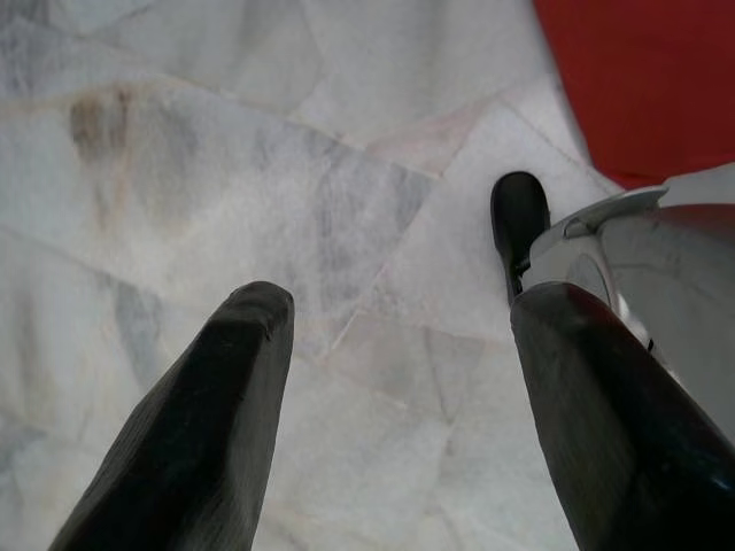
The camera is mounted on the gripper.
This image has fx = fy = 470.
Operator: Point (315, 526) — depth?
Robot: roughly 71.2 cm
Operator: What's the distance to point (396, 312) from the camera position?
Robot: roughly 63.3 cm
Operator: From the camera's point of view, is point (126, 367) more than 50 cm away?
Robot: yes
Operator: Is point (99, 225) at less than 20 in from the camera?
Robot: no
